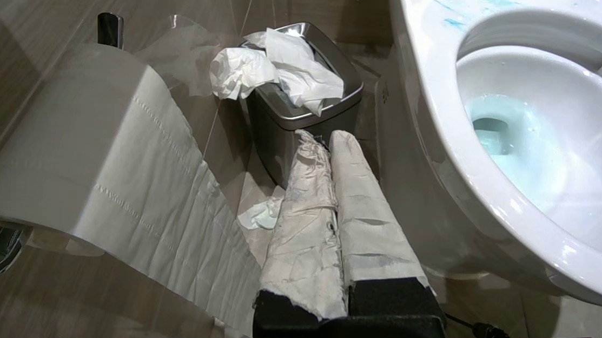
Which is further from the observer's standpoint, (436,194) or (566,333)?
(566,333)

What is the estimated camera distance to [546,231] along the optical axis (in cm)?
35.1

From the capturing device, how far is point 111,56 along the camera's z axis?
0.191m

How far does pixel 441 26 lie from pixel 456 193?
258 mm

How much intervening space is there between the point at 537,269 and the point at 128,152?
0.379 metres

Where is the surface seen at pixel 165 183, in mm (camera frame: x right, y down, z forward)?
(-89, 10, 229)

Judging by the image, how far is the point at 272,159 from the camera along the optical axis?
2.344 ft

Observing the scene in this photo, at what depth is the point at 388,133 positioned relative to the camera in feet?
2.675

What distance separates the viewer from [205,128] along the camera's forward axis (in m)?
0.559

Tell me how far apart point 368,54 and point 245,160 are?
546 mm

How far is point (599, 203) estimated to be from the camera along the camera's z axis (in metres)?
0.498

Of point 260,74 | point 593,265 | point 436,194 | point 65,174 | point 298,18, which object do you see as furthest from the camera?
point 298,18

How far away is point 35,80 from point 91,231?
0.454ft

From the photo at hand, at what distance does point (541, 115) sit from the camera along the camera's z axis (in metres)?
0.608

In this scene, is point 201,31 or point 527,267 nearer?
point 527,267

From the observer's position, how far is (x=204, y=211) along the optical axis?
0.300m

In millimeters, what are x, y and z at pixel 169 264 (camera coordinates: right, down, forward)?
(-93, 67, 247)

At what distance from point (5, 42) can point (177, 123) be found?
109 millimetres

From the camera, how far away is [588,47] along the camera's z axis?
54.1cm

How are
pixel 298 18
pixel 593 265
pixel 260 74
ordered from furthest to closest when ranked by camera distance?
pixel 298 18, pixel 260 74, pixel 593 265

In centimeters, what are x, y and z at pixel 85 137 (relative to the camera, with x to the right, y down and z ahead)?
(-10.5, -1.5, 16.9)

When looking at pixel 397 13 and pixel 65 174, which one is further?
pixel 397 13

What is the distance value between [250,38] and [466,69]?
0.378 metres
